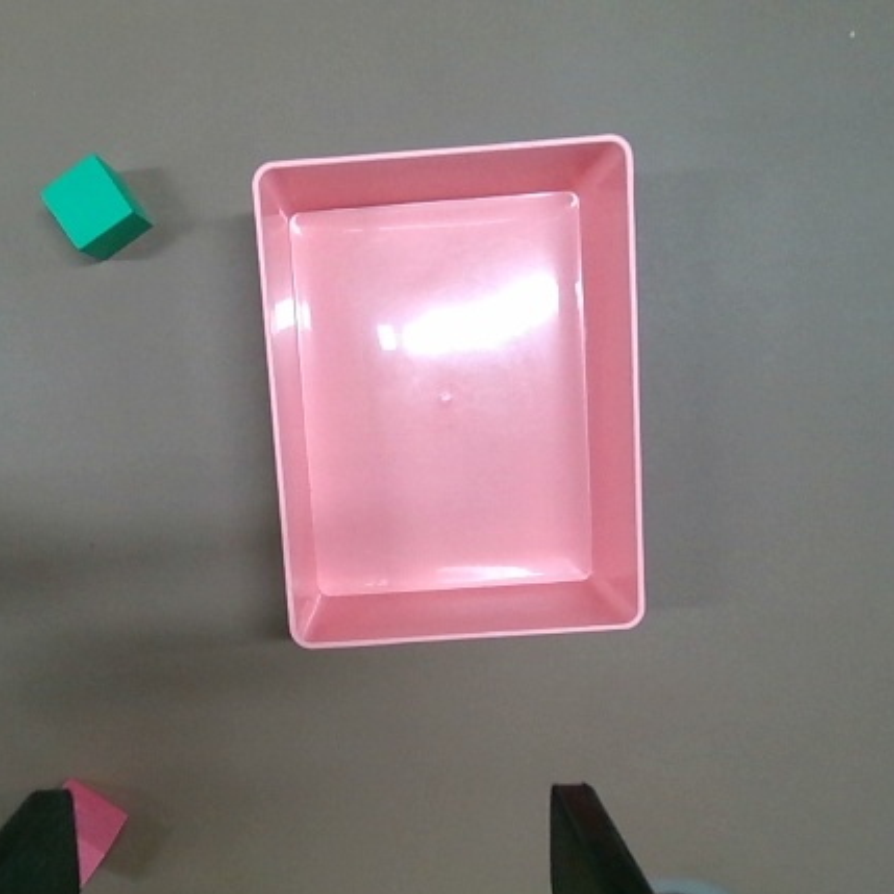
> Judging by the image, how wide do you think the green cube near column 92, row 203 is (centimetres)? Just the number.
5.5
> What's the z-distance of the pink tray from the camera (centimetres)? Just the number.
60.8
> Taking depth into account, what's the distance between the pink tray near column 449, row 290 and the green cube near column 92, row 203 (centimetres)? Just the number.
26.3
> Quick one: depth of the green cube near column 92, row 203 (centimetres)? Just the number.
56.2
